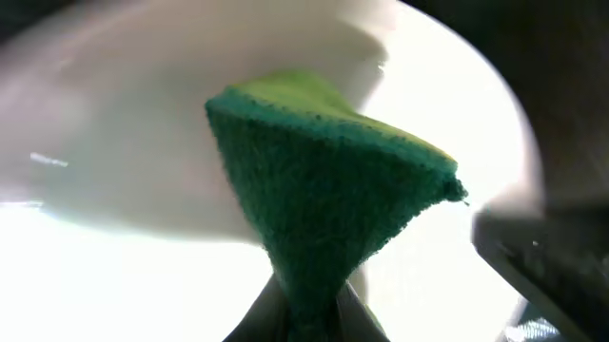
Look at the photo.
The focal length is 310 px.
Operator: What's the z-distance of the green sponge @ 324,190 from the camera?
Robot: 3.2 inches or so.
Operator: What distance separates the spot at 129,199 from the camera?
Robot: 4.0 inches from the camera.
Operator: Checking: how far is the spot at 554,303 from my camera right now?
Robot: 4.0 inches from the camera.
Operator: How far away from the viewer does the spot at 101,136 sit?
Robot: Close to 3.7 inches.
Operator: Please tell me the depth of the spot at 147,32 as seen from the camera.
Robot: Close to 3.4 inches.
